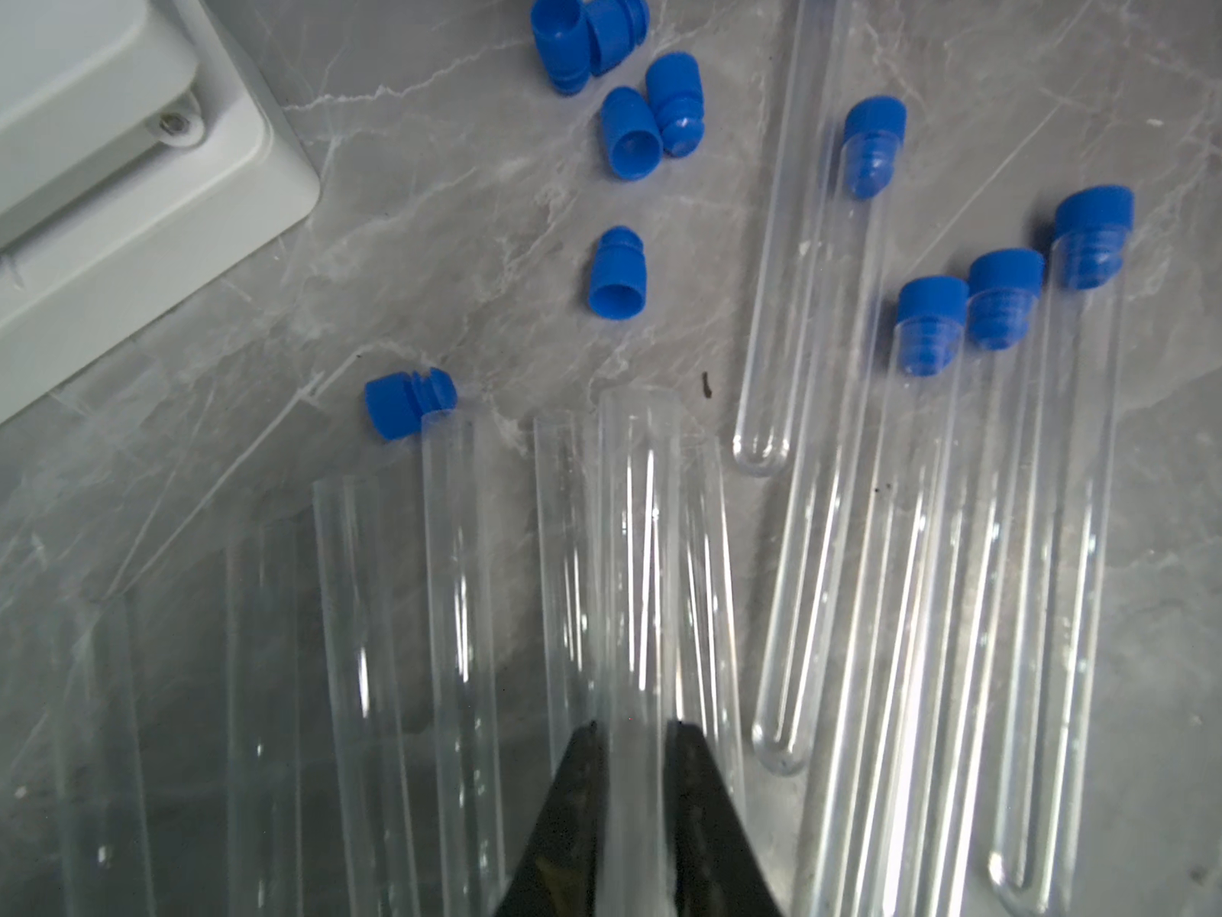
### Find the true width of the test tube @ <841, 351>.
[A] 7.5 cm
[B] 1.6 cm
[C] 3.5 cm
[B] 1.6 cm

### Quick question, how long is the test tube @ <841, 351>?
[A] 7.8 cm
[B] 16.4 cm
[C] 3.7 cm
[B] 16.4 cm

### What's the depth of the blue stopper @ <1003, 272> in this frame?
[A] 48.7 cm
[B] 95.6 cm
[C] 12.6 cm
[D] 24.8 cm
[C] 12.6 cm

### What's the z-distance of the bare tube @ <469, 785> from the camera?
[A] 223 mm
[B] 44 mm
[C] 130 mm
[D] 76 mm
[C] 130 mm

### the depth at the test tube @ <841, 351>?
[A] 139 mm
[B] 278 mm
[A] 139 mm

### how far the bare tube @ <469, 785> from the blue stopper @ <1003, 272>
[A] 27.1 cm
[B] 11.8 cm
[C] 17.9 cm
[C] 17.9 cm

